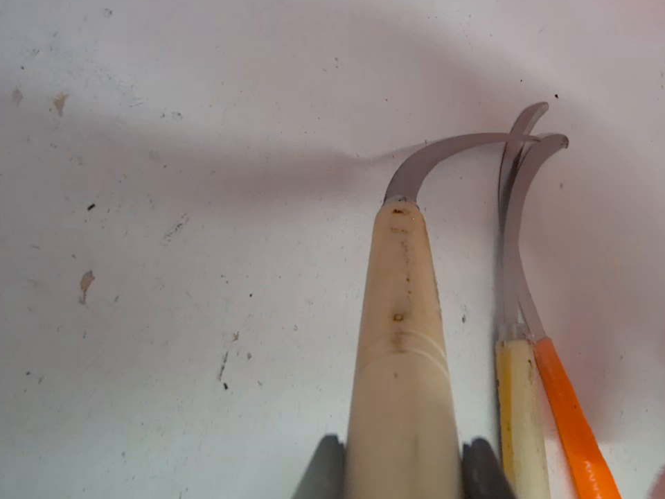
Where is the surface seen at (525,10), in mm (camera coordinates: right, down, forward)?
(154, -178, 336)

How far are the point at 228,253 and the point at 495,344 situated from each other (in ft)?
0.526

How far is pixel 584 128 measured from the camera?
351 mm

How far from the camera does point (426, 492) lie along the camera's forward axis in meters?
0.072

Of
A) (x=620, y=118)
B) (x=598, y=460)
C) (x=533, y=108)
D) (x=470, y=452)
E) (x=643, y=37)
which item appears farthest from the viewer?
(x=643, y=37)

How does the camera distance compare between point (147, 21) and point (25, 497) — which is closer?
point (25, 497)

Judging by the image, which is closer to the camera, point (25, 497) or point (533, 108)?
point (25, 497)

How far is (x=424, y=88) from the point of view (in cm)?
27.0

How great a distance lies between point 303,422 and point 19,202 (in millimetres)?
130

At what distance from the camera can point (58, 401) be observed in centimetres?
17.2

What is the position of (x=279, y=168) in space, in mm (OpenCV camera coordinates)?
(-23, -36, 219)

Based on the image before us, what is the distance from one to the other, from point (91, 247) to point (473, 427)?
199 mm

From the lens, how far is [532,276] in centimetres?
29.2

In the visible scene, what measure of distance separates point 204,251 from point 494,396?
175mm

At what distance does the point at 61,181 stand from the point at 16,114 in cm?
2.6

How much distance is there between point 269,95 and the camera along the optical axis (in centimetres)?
22.1

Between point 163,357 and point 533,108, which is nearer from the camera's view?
point 163,357

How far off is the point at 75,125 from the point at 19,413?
0.092 meters

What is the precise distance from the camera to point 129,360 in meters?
0.182

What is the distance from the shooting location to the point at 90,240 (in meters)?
0.181

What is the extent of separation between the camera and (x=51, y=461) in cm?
16.9

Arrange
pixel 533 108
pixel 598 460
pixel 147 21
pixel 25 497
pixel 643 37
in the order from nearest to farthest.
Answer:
pixel 25 497
pixel 147 21
pixel 598 460
pixel 533 108
pixel 643 37

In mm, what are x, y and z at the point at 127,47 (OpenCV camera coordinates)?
(-82, -78, 195)
